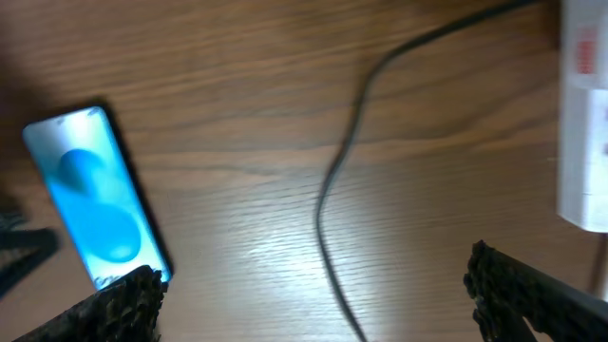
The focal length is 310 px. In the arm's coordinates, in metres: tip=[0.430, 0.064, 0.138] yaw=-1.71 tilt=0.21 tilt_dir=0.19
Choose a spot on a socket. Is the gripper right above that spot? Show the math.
Socket: at (582, 113)
Spot straight below the gripper: (315, 171)
Gap right in the image ≈ 0.168 m
Gap up in the image ≈ 0.047 m
Image right, in the arm's axes = (cos(yaw), sin(yaw)) = (cos(-1.71), sin(-1.71)) = (-0.139, -0.990)
Image up, in the arm's axes = (-sin(yaw), cos(yaw)) = (0.990, -0.139)
Move = gap right × image right + gap up × image up = 0.168 × (-0.139, -0.990) + 0.047 × (0.990, -0.139) = (0.023, -0.173) m
New position = tip + move = (0.430, 0.064) + (0.023, -0.173) = (0.453, -0.109) m
Distance to move = √(0.023² + (-0.173)²) = 0.175 m
Lined up (within 0.02 m)? 0.175 ≥ 0.02, so no
